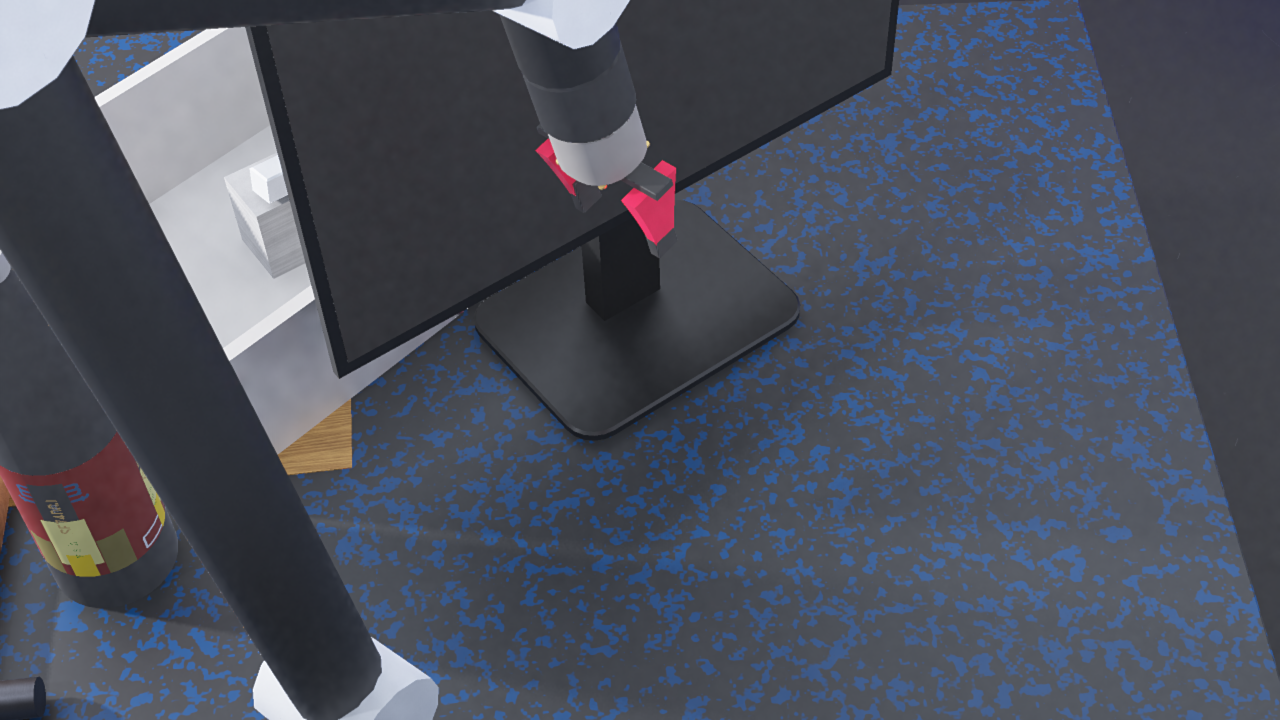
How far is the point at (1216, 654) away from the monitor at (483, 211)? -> 0.57 metres
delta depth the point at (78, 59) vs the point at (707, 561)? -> 0.38 metres
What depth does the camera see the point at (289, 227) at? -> 1.37 metres
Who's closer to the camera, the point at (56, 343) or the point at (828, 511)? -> the point at (56, 343)
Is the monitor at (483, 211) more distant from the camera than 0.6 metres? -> yes
